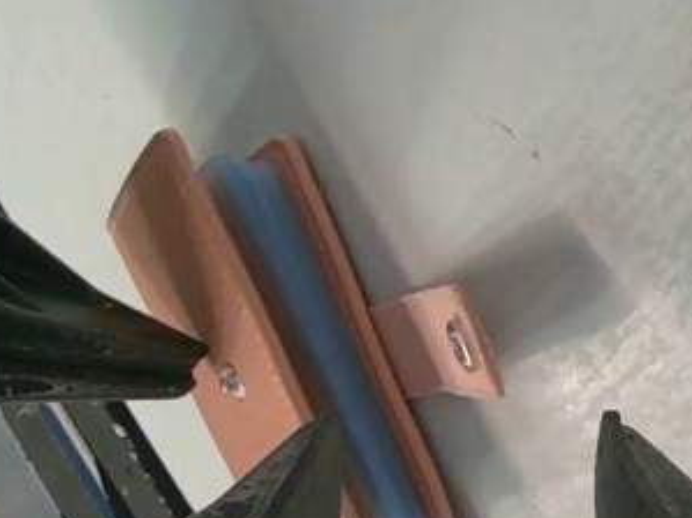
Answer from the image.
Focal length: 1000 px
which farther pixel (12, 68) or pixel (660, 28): pixel (12, 68)
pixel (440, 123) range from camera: 18 centimetres
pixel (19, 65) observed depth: 33 centimetres
